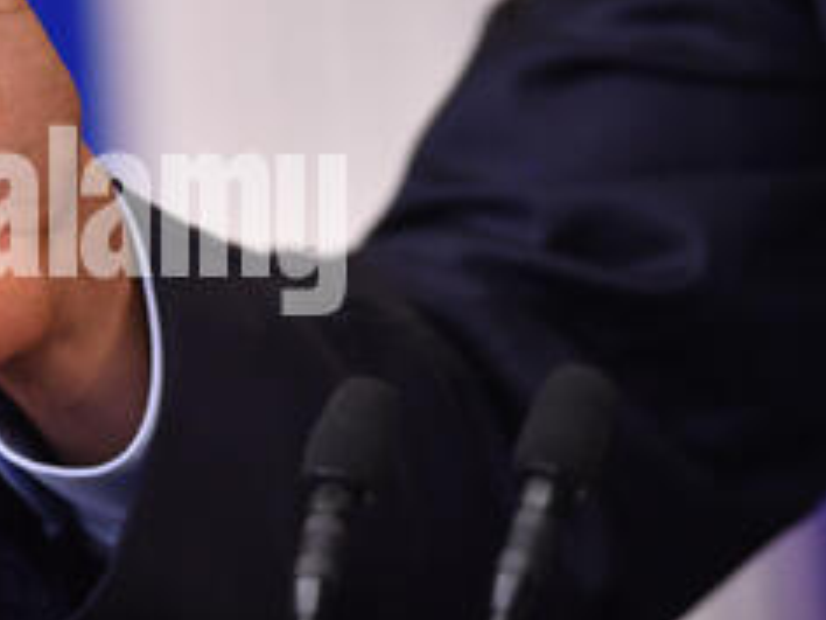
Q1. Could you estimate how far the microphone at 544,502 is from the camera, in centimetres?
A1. 64.7 cm or so.

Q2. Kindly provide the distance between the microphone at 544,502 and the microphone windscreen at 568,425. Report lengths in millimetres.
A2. Roughly 23 mm in a straight line.

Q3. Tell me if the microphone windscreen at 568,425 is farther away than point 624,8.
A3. no

